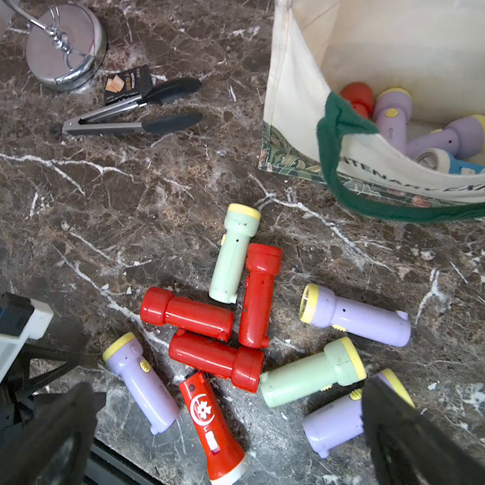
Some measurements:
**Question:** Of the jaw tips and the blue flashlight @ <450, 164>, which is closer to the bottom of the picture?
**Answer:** The jaw tips

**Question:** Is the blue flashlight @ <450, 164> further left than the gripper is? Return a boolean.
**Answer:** False

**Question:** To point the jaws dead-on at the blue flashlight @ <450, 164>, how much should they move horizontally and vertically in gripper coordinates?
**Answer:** Right: 9.6 inches, up: 1.0 inches

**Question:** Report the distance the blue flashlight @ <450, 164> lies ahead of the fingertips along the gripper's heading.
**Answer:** 9.6 inches

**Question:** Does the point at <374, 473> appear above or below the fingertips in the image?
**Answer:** Below

